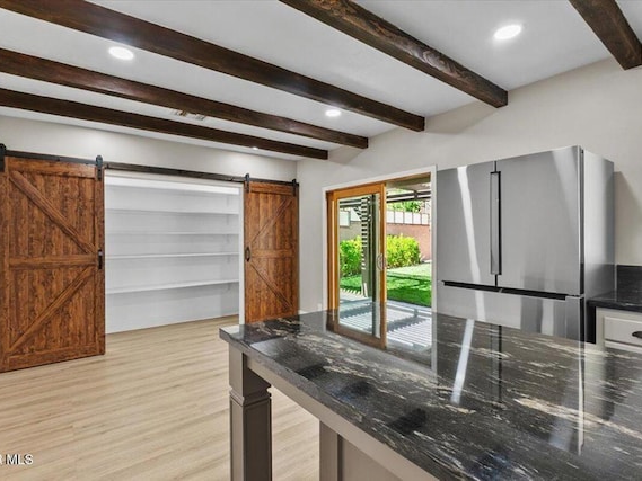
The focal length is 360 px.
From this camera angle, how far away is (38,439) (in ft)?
7.91

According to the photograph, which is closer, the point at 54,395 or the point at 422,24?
the point at 422,24

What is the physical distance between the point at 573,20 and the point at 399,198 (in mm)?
5557

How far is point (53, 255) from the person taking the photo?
12.7 ft

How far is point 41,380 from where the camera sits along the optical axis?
341 centimetres

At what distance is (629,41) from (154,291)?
599 cm

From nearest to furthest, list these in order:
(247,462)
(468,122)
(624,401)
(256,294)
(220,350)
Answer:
(624,401)
(247,462)
(468,122)
(220,350)
(256,294)

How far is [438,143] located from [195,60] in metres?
2.60

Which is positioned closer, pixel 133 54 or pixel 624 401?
pixel 624 401

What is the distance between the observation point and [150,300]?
5.59 metres

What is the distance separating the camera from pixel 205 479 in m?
2.03

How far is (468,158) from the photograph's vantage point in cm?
364

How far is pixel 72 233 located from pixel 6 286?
0.79 metres

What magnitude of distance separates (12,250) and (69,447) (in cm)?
237

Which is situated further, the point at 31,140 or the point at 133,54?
the point at 31,140

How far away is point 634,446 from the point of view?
697mm

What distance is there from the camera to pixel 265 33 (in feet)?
7.68

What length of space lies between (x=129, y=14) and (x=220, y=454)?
2.71 meters

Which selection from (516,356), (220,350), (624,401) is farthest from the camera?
(220,350)

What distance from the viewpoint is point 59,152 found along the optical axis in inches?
155

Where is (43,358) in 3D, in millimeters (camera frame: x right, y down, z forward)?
(-2974, 1269, 3813)

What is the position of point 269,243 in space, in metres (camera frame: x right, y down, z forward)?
(-0.82, 0.05, 5.67)

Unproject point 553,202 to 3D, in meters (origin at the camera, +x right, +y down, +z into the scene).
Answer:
(1.57, -0.26, 2.49)
